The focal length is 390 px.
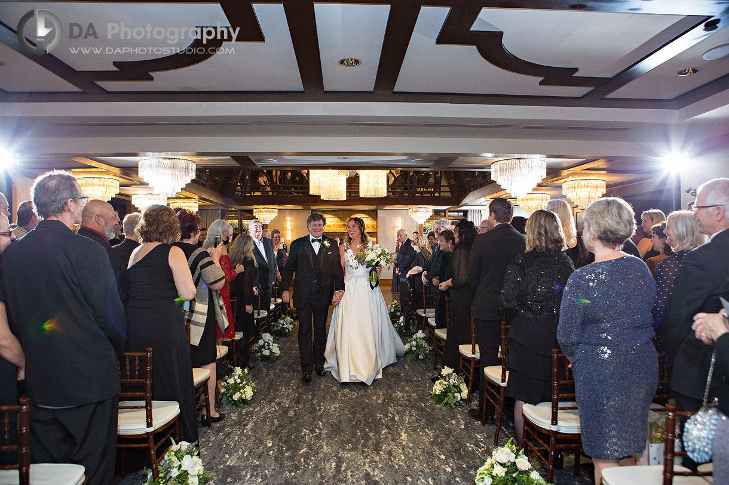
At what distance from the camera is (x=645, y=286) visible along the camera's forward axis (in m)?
1.87

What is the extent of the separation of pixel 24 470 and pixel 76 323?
24.6 inches

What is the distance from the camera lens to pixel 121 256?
11.3 feet

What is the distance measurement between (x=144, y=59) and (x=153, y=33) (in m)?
0.52

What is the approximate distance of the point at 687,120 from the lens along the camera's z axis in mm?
4836

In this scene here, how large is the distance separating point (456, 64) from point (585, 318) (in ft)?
9.53

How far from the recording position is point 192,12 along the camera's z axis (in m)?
3.09

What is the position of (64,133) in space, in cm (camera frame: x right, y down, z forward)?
(-414, -151, 539)

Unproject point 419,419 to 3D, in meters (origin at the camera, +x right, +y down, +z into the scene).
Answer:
(0.51, 1.64, 3.62)

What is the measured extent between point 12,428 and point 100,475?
0.49 meters

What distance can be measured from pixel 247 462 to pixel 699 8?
4554mm

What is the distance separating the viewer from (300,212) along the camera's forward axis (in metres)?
16.1

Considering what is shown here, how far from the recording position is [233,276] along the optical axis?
455 cm

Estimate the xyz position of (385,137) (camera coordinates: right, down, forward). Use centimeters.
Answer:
(30, -149, 555)

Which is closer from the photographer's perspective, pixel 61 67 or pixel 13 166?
pixel 61 67

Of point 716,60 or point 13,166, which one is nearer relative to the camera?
point 716,60

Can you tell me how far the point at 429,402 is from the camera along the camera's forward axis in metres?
4.00

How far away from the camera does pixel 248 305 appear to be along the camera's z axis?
4.95m

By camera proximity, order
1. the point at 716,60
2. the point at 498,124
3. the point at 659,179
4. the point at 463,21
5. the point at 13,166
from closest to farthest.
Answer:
1. the point at 463,21
2. the point at 716,60
3. the point at 498,124
4. the point at 13,166
5. the point at 659,179

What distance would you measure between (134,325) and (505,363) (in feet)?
8.61

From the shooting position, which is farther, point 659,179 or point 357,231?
point 659,179

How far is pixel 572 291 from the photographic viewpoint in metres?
1.95

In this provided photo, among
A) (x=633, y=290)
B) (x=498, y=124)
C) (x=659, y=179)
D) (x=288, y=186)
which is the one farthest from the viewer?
(x=288, y=186)
